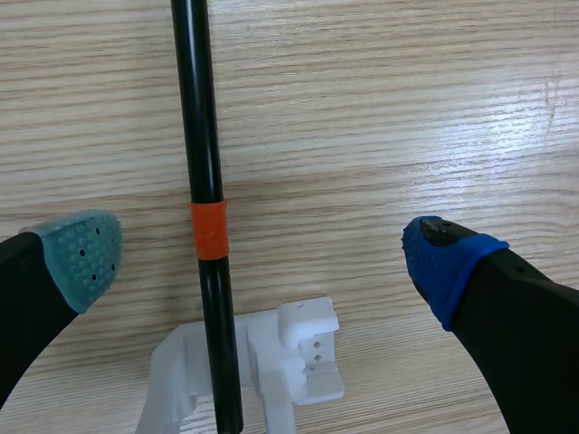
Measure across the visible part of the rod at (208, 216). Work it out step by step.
True size ≈ 1.2 cm
Edges: (191, 218), (224, 215)
Size in the image = √((224 − 191)² + (218 − 215)²) = 33 px
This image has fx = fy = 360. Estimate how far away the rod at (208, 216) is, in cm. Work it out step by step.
Depth = focal length × true size ÷ size in the image = 360 × 1.2 ÷ 33 = 13.1 cm
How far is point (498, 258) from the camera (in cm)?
8.1
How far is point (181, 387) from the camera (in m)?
0.15
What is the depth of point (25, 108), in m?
0.13
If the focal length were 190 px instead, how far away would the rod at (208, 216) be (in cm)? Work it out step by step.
Depth = focal length × true size ÷ size in the image = 190 × 1.2 ÷ 33 = 6.9 cm
